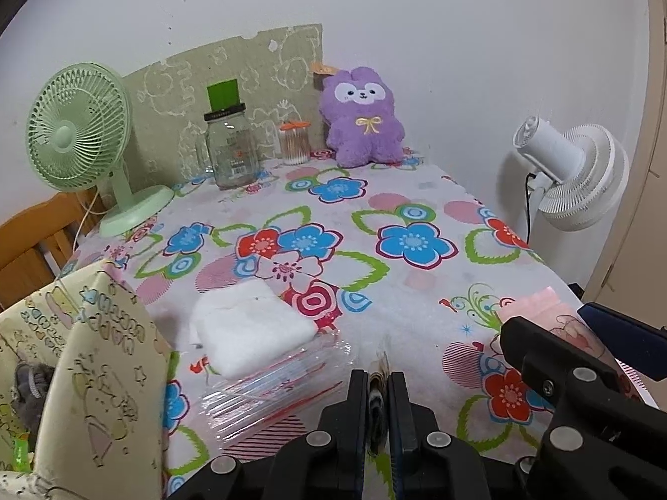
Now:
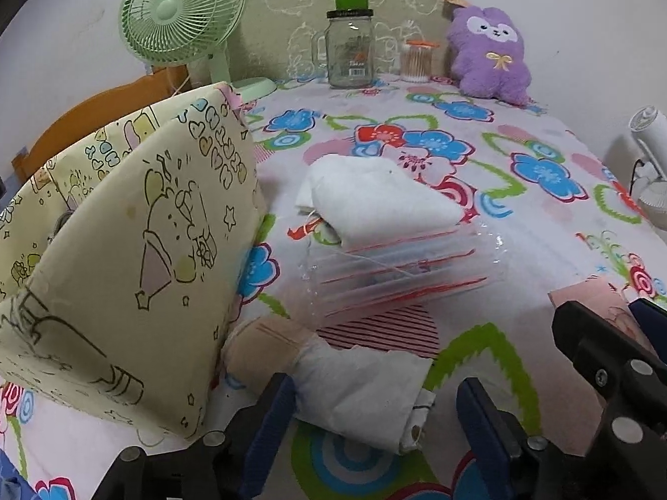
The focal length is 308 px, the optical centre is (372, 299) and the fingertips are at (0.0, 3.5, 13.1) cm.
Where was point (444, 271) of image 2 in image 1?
[305, 386]
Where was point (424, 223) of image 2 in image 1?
[282, 350]
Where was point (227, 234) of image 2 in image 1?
[141, 389]
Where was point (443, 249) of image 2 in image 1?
[301, 368]
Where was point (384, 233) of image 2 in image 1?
[251, 367]
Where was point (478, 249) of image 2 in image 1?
[329, 360]
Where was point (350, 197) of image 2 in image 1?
[220, 342]
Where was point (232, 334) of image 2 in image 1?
[167, 460]
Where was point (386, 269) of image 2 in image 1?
[258, 396]
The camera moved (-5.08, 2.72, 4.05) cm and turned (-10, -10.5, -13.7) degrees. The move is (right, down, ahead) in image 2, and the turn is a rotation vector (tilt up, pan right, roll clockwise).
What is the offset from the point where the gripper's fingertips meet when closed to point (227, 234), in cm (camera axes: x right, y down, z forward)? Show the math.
Same point in image 1: (141, 389)
Lens distortion: too large to triangulate
Depth ≈ 13.4 cm
Right of the camera ≈ -7.0 cm
Down from the camera ≈ -3.1 cm
Offset = (right, down, depth) − fingertips = (-7.0, -3.1, 13.4) − (0.0, 3.5, 13.1) = (-7.0, -6.6, 0.3) cm
Between the fingers? no
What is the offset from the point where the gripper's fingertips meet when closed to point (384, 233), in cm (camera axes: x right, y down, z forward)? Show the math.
Same point in image 1: (251, 367)
Lens distortion: too large to triangulate
Depth ≈ 14.7 cm
Right of the camera = (x − centre x) × depth ÷ focal length = (384 − 372) × 14.7 ÷ 308 = 0.6 cm
Down from the camera = (y − centre y) × depth ÷ focal length = (233 − 299) × 14.7 ÷ 308 = -3.1 cm
Offset = (right, down, depth) − fingertips = (0.6, -3.1, 14.7) − (0.0, 3.5, 13.1) = (0.6, -6.6, 1.6) cm
Between the fingers? no
